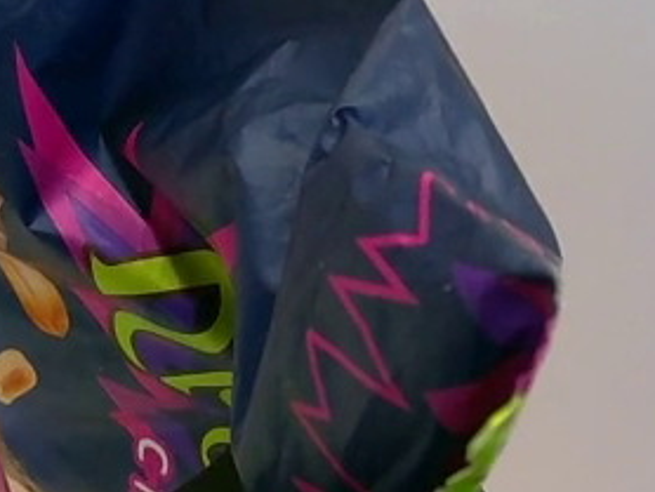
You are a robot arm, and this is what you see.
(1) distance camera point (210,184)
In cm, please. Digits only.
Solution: 11.1
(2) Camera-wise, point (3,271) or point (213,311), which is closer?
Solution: point (213,311)
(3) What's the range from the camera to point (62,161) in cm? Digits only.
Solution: 13.1
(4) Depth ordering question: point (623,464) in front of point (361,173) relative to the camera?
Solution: no
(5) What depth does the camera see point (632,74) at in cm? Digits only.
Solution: 33.8
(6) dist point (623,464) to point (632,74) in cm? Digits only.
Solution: 15.5
